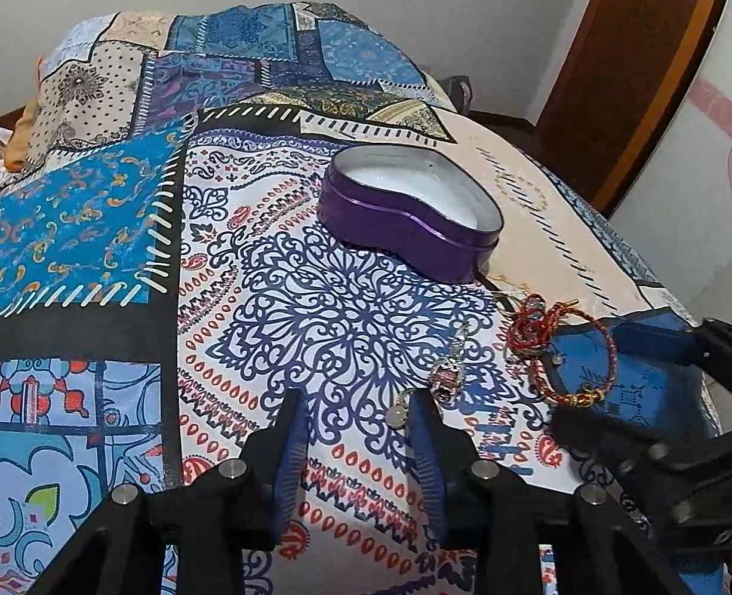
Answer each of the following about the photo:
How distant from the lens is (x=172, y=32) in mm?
494

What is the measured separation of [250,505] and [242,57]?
0.704 meters

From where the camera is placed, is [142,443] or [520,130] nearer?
[142,443]

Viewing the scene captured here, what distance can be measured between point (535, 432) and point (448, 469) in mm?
77

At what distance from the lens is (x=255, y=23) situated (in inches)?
22.52

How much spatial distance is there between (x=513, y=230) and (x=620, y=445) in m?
0.188

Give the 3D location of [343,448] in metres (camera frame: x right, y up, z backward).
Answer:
(-0.008, -0.052, -0.119)

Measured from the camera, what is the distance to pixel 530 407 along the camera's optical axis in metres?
0.144

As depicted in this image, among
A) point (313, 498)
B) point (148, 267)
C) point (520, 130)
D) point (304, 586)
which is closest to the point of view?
point (304, 586)

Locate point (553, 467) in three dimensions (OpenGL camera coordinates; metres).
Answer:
(0.075, -0.067, -0.121)

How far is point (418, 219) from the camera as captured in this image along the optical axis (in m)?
0.178

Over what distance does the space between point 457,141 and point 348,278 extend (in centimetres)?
23.8

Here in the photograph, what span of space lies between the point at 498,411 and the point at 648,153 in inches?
48.24

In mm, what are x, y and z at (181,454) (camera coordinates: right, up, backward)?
(-67, -57, -113)

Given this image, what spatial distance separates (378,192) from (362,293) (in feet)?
0.165

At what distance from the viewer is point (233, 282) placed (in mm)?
169

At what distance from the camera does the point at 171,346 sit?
0.460 feet

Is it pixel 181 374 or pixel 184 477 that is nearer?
pixel 184 477

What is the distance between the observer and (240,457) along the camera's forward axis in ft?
0.271

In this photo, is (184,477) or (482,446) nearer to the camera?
(184,477)

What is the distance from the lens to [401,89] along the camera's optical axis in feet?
1.973

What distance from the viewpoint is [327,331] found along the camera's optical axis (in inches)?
5.86

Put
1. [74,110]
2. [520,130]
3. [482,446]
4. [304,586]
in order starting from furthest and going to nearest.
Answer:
[520,130]
[74,110]
[482,446]
[304,586]
